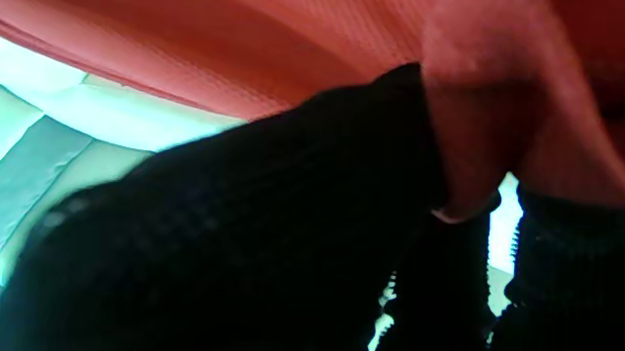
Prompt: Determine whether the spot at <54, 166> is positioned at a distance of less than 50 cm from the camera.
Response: nope

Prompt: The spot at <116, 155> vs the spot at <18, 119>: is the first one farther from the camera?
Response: nope

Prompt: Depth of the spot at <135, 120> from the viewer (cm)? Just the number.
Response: 72.6

